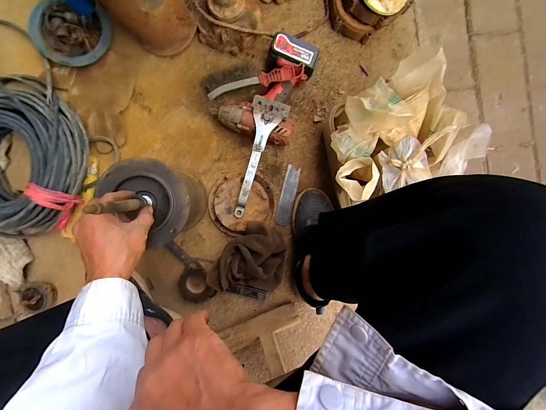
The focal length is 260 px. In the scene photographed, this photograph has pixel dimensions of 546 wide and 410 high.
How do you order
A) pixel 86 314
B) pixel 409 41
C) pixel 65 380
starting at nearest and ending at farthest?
pixel 65 380 < pixel 86 314 < pixel 409 41

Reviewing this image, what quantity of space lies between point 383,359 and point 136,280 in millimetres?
559

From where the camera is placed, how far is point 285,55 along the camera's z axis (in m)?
0.568

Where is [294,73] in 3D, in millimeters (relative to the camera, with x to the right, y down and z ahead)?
(47, -286, 573)

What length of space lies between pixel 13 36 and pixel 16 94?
182mm

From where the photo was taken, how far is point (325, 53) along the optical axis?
2.134 ft

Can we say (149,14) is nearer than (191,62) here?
Yes

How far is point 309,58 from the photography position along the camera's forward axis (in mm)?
570

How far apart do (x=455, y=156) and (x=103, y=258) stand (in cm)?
65.6

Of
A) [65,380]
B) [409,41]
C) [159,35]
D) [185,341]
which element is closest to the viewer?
[185,341]

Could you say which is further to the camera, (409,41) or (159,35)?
(409,41)

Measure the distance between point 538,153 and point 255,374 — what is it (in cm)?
102.2

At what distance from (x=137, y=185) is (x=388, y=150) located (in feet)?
1.537

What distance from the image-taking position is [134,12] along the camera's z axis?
1.526 feet

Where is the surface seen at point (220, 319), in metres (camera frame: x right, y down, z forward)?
(-0.128, 0.277, 0.636)

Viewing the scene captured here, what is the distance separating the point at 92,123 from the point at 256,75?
37.9cm

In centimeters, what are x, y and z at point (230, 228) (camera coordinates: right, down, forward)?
(-9.9, 5.4, 60.6)

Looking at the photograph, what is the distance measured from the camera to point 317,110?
0.651m

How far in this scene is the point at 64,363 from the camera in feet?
0.839

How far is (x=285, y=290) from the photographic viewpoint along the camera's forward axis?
0.654 metres

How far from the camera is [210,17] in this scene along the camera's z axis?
0.558 m

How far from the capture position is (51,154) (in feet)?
1.657

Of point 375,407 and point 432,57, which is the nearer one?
point 375,407
